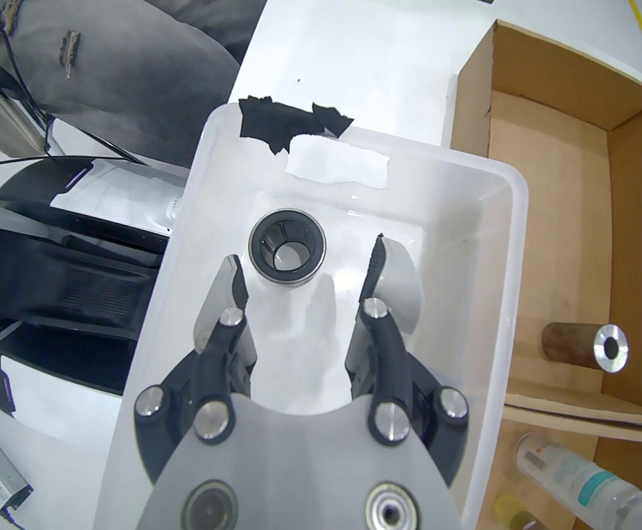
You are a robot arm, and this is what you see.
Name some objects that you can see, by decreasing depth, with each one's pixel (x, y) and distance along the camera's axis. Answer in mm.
black and white device: [84, 240], 567 mm
black cylindrical bearing: [303, 237], 187 mm
white plastic bin: [460, 218], 182 mm
white paper piece: [320, 159], 170 mm
black tape: [275, 124], 146 mm
black and white device: [213, 457], 50 mm

